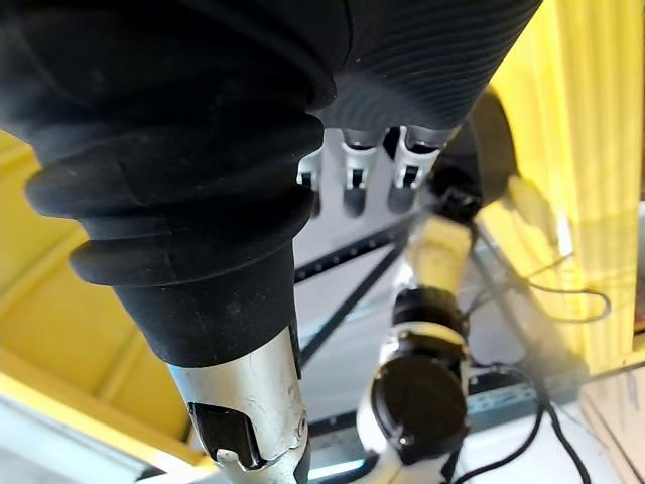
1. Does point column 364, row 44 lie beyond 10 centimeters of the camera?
no
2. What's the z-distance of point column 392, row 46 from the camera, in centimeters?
around 7 centimeters
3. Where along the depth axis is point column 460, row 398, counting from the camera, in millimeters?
around 258 millimeters
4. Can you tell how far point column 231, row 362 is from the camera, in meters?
around 0.08 meters
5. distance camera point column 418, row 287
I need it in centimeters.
around 36 centimeters
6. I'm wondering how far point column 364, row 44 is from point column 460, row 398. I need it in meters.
around 0.28 meters
